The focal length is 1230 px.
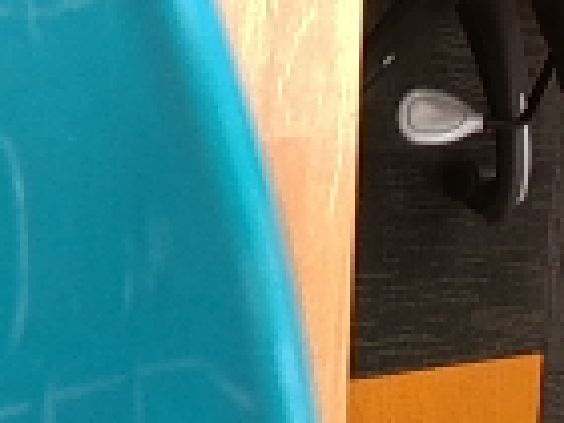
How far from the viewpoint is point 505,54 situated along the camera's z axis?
4.075 feet

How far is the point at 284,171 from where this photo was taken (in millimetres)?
353

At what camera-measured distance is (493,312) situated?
1512mm

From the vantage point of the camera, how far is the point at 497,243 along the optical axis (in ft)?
4.937

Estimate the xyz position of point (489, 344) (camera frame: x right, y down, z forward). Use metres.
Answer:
(0.252, 0.162, 1.516)

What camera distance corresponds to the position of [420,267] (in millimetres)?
1425

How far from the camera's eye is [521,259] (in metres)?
1.536

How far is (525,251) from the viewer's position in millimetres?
1540

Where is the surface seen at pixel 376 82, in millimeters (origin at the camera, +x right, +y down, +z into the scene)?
(92, -125, 1200)

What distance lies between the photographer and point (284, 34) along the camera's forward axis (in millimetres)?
345

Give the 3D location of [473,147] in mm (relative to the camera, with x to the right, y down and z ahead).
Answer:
(220, -74, 1435)

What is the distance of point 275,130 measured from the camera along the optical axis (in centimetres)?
34.8
